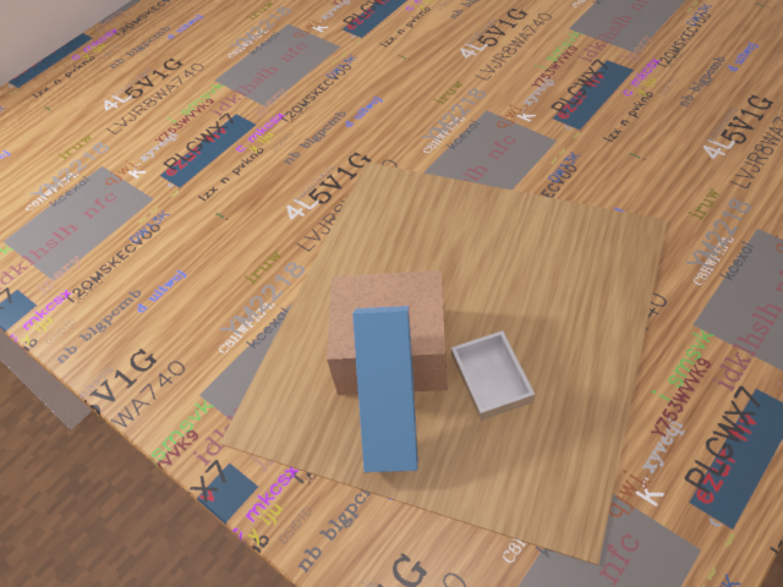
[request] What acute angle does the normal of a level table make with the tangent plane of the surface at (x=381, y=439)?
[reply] 46 deg
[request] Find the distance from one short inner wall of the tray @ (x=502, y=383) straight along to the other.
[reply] 7.0 centimeters
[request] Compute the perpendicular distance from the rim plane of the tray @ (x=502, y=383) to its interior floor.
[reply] 1.3 centimeters
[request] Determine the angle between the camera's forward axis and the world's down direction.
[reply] 36 deg
